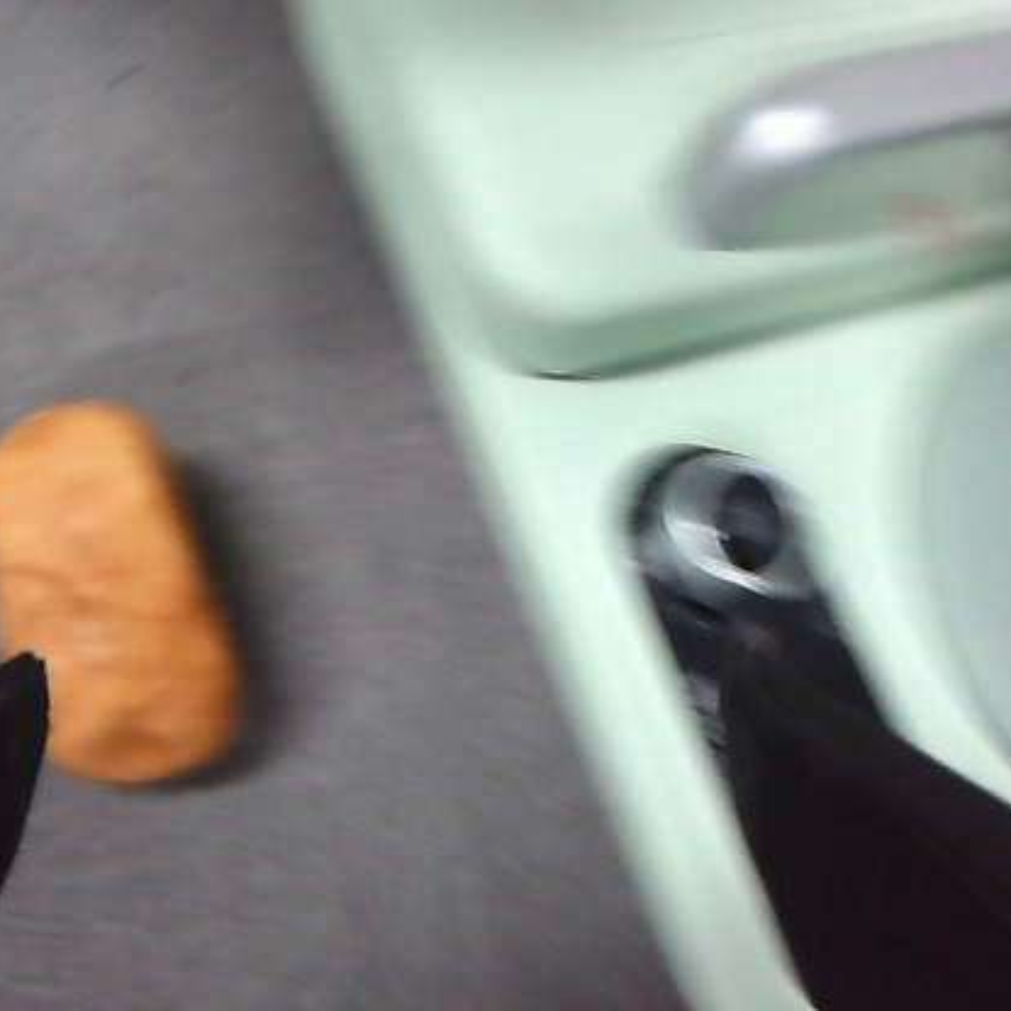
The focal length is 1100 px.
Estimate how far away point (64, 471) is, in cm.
27.1
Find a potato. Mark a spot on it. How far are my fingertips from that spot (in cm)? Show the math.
Where the fingertips would meet: pixel (394, 686), depth ≈ 12.3 cm
Potato: pixel (101, 585), depth ≈ 26.2 cm
Forward = object depth - fingertip depth = 26.2 - 12.3 = 13.9 cm
Right of the fingertips ≈ -6.9 cm
Down from the fingertips ≈ 0.9 cm
Distance = sqrt(forward^2 + right^2 + down^2) = sqrt(13.9^2 + (-6.9)^2 + 0.9^2) = 15.5 cm
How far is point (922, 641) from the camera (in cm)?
27.3
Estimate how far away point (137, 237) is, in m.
0.343
